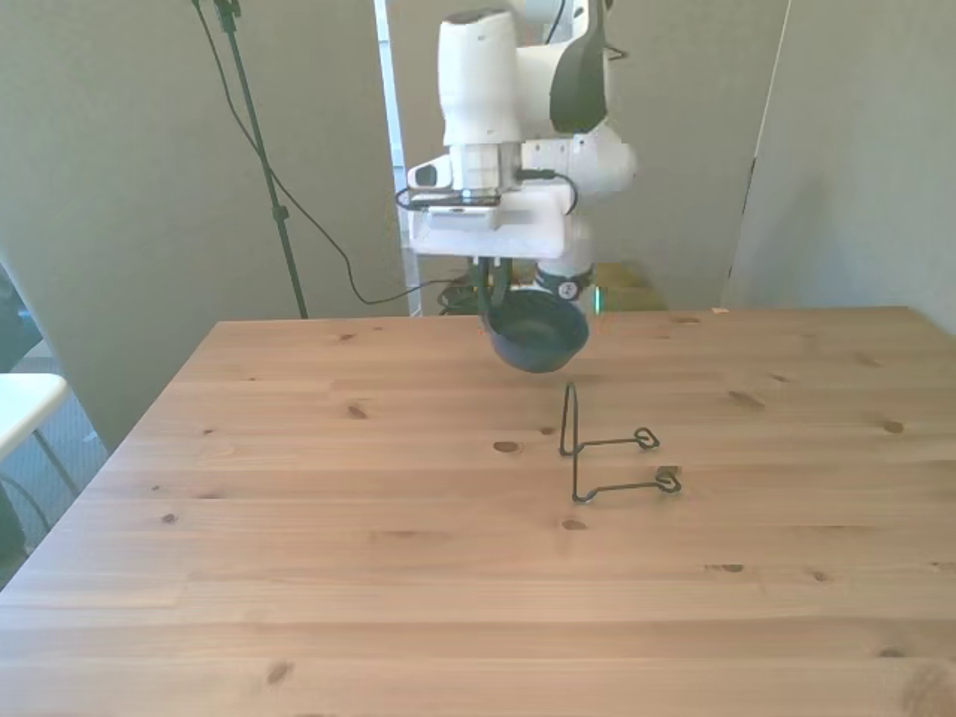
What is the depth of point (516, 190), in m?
0.640
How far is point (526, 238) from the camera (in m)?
0.655
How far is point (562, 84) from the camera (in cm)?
63.7
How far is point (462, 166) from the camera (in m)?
0.628
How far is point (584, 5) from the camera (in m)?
0.692
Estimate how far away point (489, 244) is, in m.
0.678
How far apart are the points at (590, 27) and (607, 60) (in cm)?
5.4
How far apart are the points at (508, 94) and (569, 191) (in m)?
0.118
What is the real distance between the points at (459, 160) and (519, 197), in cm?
7.6
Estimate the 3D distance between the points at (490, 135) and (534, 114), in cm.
8.8
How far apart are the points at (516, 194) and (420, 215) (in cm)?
12.7
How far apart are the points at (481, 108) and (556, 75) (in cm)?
10.3
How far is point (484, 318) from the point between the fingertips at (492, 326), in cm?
1.8
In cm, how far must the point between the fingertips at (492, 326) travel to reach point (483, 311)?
2.6
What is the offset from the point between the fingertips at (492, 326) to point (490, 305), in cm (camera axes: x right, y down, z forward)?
-0.2, -2.4, -2.3
